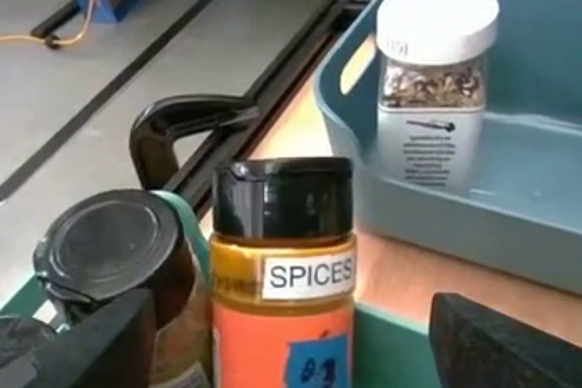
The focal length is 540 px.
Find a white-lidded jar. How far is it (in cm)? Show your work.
Position in the image: (437, 66)
Edge pixels: (381, 75), (485, 91)
Size in the image = √((485 − 381)² + (91 − 75)²) = 105 px
Real size ≈ 4.2 cm
Depth = focal length × real size ÷ size in the image = 540 × 4.2 ÷ 105 = 21.6 cm
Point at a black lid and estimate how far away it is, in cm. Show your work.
Position in the image: (285, 201)
Edge pixels: (214, 198), (352, 198)
Size in the image = 352 − 214 = 138 px
Real size ≈ 4.2 cm
Depth = focal length × real size ÷ size in the image = 540 × 4.2 ÷ 138 = 16.4 cm
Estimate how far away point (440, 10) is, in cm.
21.1
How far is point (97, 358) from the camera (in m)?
0.07
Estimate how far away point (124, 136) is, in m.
1.84
